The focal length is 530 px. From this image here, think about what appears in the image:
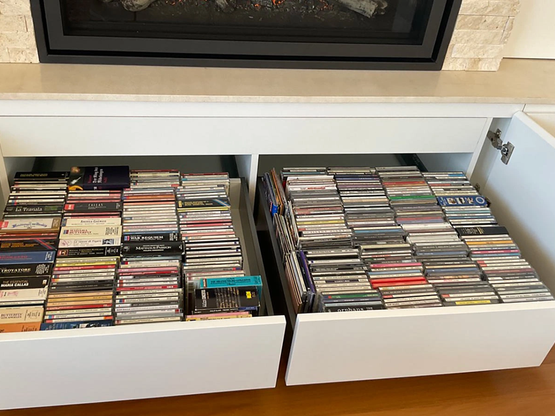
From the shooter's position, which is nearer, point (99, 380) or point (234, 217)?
point (99, 380)

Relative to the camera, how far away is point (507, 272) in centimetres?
120

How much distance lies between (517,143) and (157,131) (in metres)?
0.95

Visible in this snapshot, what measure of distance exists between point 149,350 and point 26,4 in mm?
895

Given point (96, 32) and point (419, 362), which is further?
point (96, 32)

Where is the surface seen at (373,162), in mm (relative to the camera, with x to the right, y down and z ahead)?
(320, -152, 1764)

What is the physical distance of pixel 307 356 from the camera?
1.04 meters

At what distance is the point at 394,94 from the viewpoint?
137 centimetres

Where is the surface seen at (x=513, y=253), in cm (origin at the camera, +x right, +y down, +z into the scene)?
(55, 11, 126)

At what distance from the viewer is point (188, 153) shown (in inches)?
53.5

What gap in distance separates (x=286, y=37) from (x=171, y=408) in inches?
39.0

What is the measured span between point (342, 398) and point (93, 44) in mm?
1062

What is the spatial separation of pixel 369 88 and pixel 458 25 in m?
0.34

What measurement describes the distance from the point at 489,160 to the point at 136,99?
1.01m

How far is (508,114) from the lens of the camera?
1.46 m

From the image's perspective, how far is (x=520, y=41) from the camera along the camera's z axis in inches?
64.9

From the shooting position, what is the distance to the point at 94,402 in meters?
1.02

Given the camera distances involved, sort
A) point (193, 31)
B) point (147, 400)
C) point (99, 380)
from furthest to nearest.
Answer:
1. point (193, 31)
2. point (147, 400)
3. point (99, 380)

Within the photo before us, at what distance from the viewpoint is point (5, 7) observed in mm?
1244

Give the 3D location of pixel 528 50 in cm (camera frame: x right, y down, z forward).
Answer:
(79, -49, 167)

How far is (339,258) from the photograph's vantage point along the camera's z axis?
3.92 ft

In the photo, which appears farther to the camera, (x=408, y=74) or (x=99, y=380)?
(x=408, y=74)

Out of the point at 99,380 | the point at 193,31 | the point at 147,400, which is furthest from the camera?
the point at 193,31
